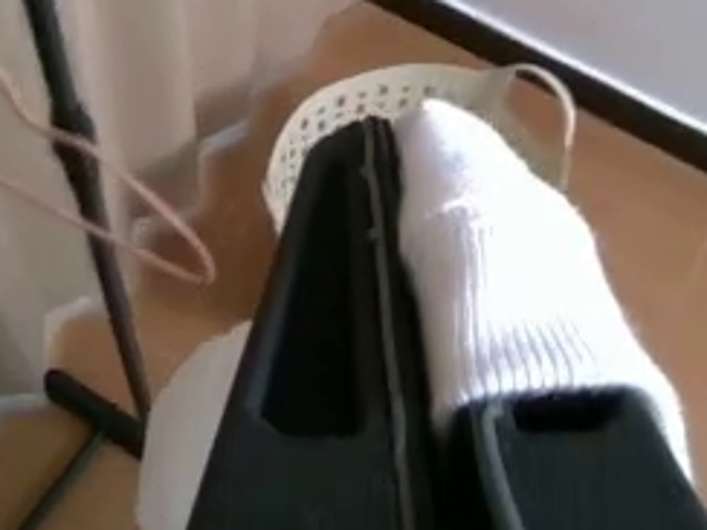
Operator: The surface at (279,7): less than 400 centimetres from camera?
A) Yes
B) No
Robot: A
Operator: In this picture, how far from the camera is the surface at (685,154)?
A) 170 centimetres
B) 249 centimetres
C) 116 centimetres
D) 79 centimetres
Robot: A
Operator: Let me know the depth of the surface at (653,262).
A) 81 centimetres
B) 330 centimetres
C) 163 centimetres
D) 667 centimetres
Robot: C
Operator: distance camera the surface at (285,53)
A) 78 centimetres
B) 16 centimetres
C) 36 centimetres
D) 169 centimetres
Robot: D
Operator: The surface at (157,247) is how far from the camera?
A) 86 centimetres
B) 153 centimetres
C) 273 centimetres
D) 488 centimetres
Robot: B
